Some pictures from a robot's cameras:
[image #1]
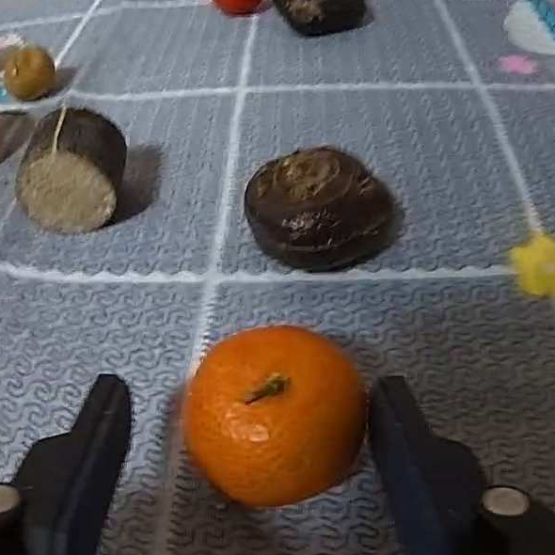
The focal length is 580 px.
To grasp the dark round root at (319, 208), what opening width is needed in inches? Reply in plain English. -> The breadth of the dark round root at (319, 208) is about 1.6 inches.
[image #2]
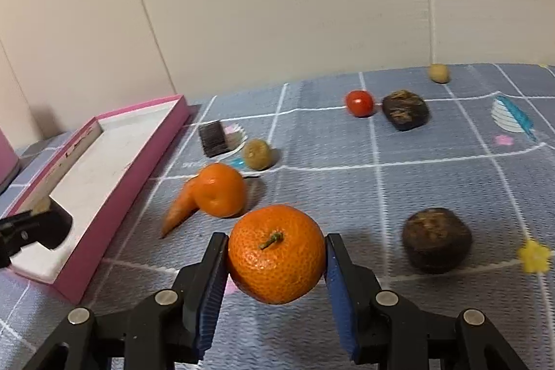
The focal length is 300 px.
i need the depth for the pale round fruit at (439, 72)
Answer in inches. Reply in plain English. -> From where the picture was taken, the pale round fruit at (439, 72) is about 12.2 inches away.
